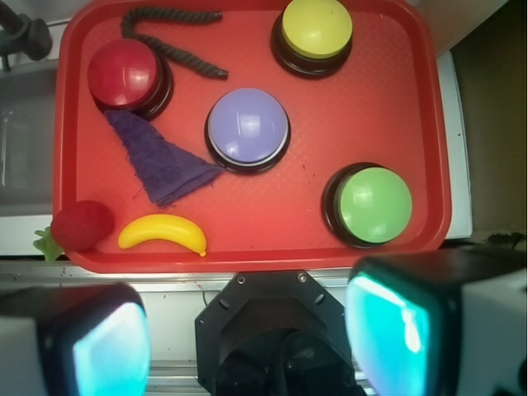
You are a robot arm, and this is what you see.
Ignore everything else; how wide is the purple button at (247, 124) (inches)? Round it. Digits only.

3

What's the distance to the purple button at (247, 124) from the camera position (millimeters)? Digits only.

250

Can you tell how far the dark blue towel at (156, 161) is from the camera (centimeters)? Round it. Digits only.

27

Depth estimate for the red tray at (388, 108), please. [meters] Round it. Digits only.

0.29

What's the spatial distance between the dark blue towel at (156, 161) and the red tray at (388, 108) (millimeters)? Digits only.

256

